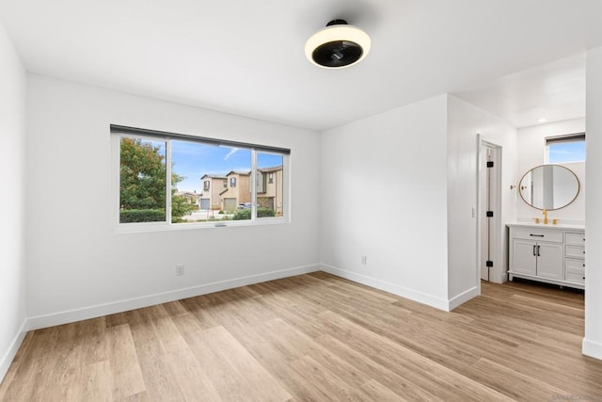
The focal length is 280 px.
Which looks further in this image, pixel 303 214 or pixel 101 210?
pixel 303 214

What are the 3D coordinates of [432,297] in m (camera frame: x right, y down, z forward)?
(1.53, 1.12, 3.26)

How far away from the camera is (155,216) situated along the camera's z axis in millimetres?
3396

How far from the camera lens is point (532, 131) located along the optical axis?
176 inches

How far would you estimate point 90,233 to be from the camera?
2.90 metres

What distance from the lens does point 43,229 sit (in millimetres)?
2680

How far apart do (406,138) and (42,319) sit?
434 centimetres

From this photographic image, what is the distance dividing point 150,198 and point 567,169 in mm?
5903

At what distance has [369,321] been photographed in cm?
286

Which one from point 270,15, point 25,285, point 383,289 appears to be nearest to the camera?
point 270,15

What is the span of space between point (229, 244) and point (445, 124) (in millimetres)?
3072

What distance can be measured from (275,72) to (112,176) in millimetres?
2120

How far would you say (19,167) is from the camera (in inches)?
93.4

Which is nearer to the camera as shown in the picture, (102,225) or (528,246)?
(102,225)

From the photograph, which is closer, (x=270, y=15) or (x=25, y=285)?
(x=270, y=15)

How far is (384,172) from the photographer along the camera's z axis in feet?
12.5

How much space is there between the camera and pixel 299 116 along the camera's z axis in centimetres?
398

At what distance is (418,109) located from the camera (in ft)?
11.2

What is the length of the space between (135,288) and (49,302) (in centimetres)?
73

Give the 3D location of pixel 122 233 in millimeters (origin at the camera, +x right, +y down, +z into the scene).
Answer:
(-1973, 354, 3098)

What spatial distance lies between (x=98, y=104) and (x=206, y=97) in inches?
43.1

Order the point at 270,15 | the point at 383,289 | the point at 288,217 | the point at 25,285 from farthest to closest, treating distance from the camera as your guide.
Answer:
the point at 288,217, the point at 383,289, the point at 25,285, the point at 270,15

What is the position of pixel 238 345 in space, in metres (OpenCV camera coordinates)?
(-0.54, 1.24, 2.41)
